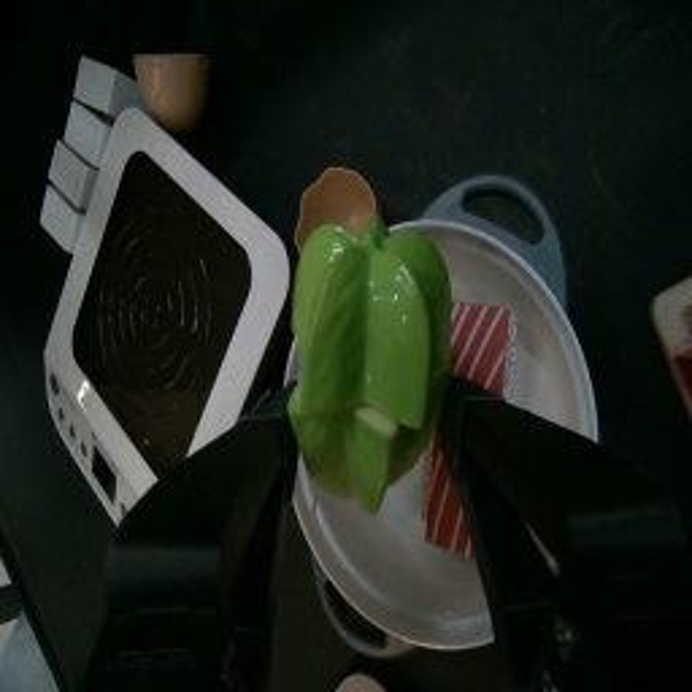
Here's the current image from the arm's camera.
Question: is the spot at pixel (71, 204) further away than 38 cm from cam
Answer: No.

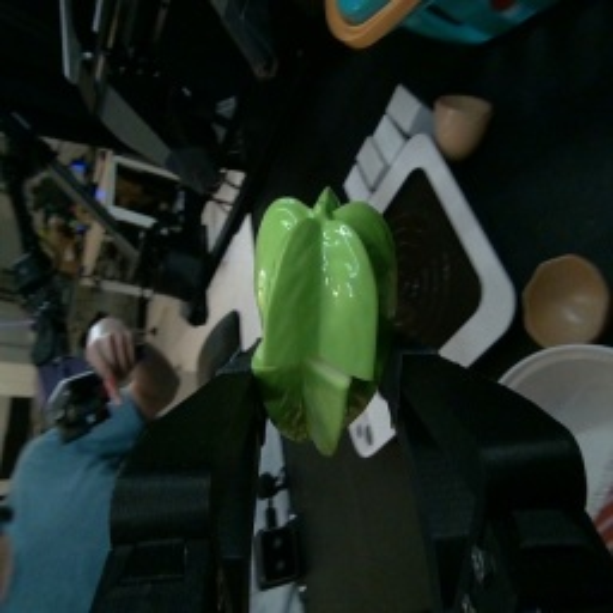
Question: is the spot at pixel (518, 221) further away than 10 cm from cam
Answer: Yes.

